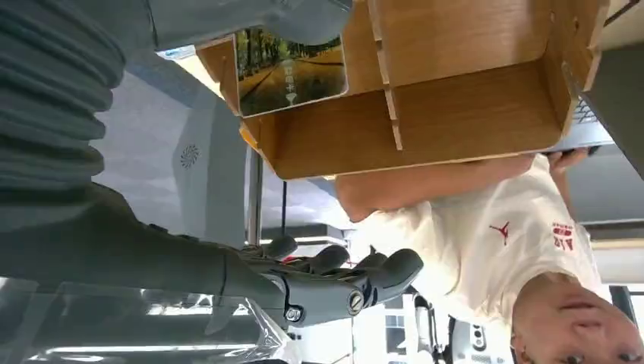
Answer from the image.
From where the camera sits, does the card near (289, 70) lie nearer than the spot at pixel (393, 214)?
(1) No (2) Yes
2
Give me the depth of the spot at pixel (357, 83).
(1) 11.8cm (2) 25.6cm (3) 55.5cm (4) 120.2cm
2
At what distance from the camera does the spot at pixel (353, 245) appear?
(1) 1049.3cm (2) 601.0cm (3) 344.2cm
2
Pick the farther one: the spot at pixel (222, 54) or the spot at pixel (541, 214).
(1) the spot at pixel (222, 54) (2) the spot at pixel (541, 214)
2
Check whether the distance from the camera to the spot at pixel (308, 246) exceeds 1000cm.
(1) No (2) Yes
1
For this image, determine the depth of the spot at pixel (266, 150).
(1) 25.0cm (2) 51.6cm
1
